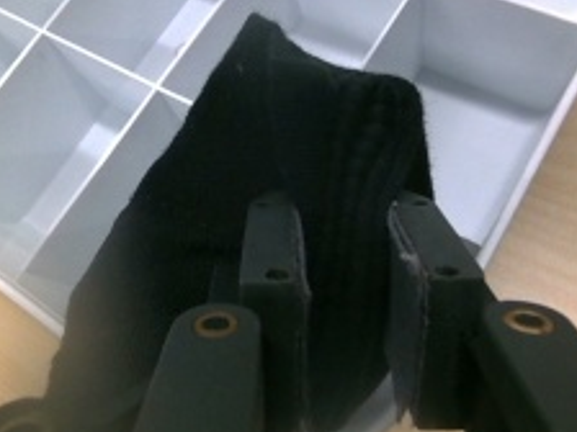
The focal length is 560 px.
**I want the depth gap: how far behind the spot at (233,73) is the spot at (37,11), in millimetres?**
162mm

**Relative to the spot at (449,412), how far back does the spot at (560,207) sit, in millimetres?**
132mm

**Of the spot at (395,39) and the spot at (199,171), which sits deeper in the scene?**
the spot at (395,39)

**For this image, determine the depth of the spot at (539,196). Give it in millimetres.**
212mm

